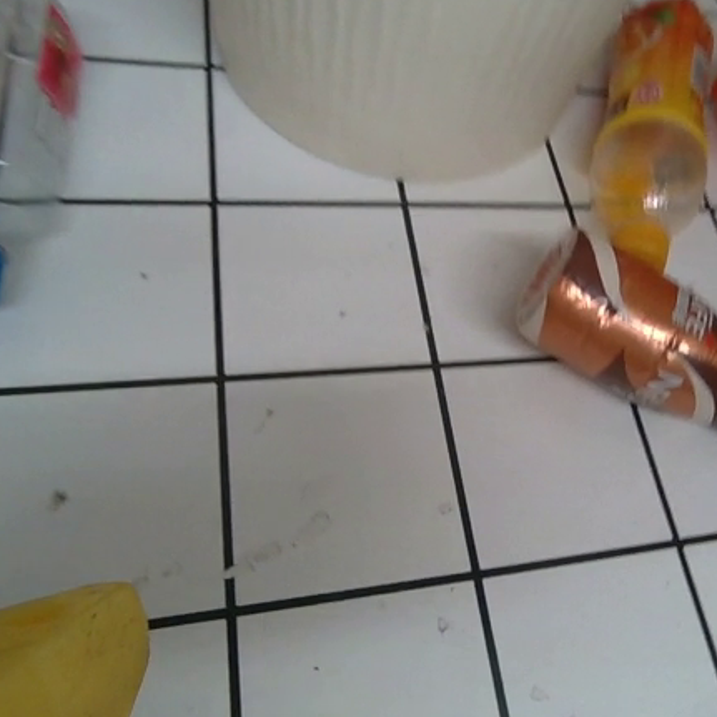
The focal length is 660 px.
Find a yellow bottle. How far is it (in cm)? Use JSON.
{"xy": [647, 162], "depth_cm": 35.8}
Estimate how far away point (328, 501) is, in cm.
27.9
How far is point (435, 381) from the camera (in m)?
0.316
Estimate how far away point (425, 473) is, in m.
0.294
